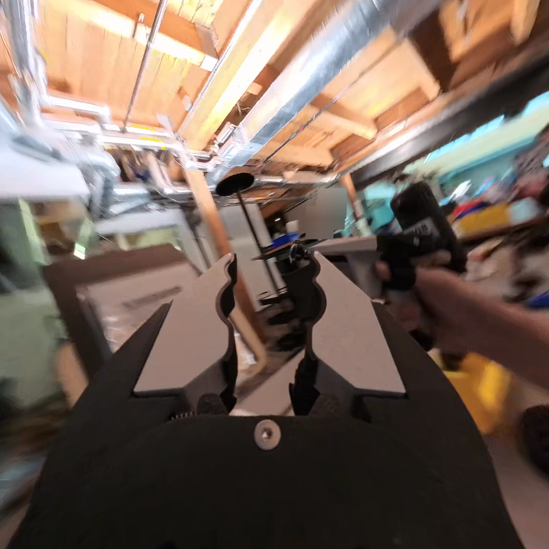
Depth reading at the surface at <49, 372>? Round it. Close to 4.2 metres.
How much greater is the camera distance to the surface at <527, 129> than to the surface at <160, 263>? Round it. It's 3.7 metres farther away.
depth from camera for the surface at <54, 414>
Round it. The surface at <54, 414> sits about 2.6 metres away.
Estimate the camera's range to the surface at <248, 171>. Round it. 4.9 metres from the camera.
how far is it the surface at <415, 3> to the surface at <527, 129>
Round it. About 4.4 metres.
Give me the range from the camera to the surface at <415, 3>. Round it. Depth: 1.8 metres.
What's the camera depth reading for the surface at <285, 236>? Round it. Around 2.6 metres.
